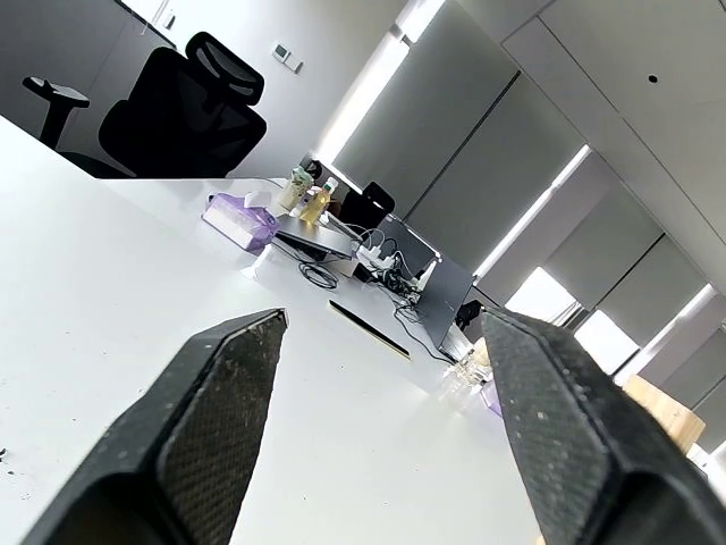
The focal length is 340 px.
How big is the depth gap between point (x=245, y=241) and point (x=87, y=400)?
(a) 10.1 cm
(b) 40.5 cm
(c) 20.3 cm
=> b
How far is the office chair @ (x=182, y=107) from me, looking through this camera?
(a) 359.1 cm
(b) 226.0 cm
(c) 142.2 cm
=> c
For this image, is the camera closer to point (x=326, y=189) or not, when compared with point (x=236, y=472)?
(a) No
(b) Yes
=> a
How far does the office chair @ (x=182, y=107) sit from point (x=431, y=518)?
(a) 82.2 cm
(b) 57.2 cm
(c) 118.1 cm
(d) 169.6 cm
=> d
